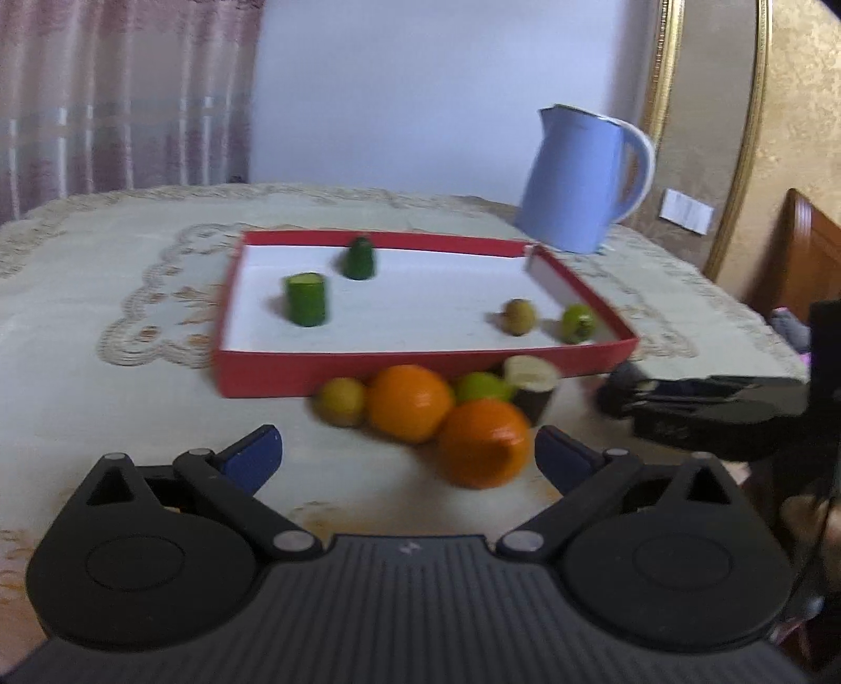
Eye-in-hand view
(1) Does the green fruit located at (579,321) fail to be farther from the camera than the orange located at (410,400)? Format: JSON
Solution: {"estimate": "no"}
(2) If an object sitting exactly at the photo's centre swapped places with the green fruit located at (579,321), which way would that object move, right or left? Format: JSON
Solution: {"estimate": "right"}
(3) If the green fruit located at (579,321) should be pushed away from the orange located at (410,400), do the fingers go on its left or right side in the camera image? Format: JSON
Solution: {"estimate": "left"}
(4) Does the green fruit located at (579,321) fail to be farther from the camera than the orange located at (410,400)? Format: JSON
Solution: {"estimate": "no"}
